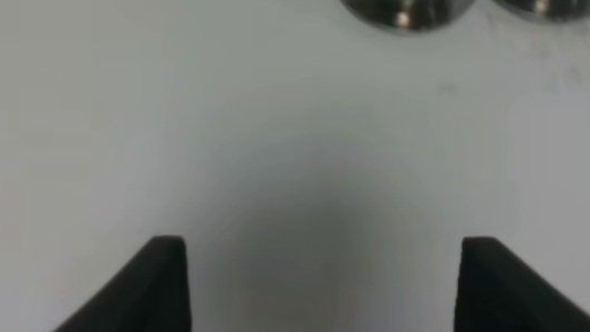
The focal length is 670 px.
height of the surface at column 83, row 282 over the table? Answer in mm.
About 0 millimetres
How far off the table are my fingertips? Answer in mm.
About 227 millimetres
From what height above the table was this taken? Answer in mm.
About 349 millimetres
